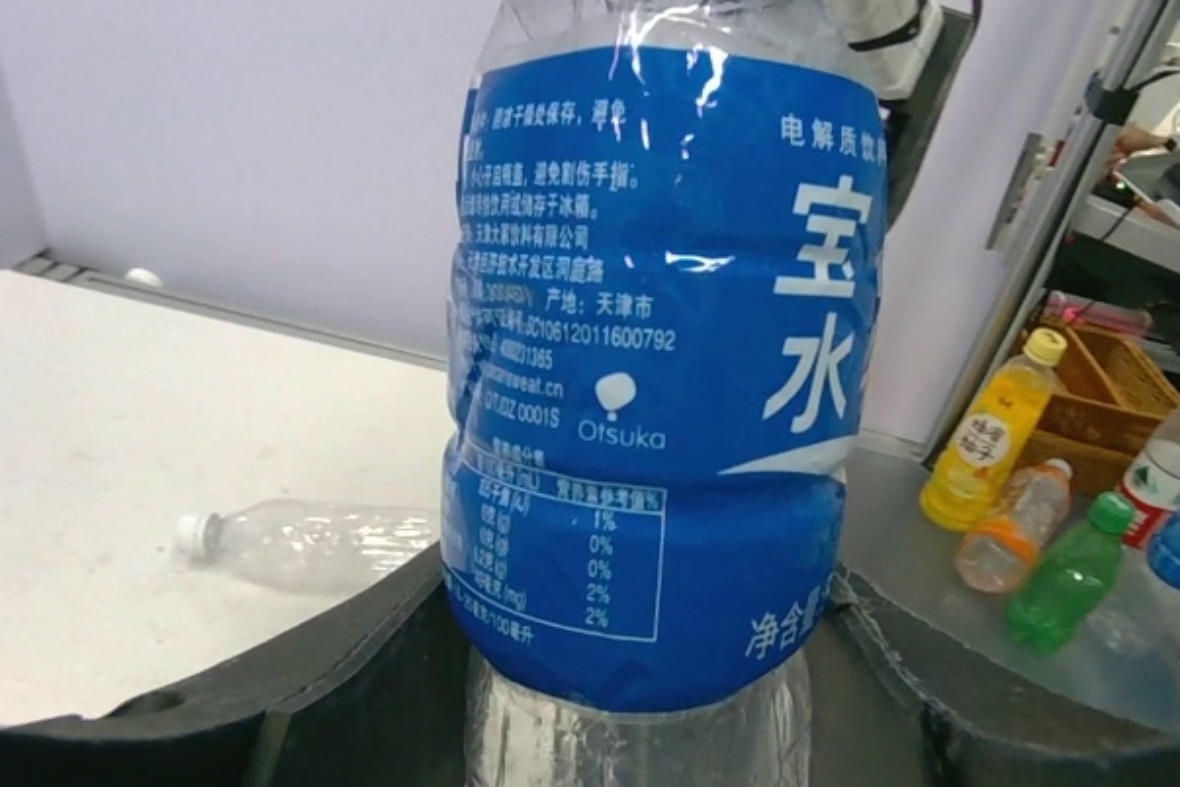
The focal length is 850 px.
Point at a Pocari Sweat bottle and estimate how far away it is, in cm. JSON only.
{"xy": [672, 196], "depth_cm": 7.7}
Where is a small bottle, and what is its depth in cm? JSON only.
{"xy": [1075, 572], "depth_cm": 69.5}
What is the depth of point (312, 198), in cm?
87.9
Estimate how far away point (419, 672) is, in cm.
10.1
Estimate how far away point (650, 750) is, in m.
0.099
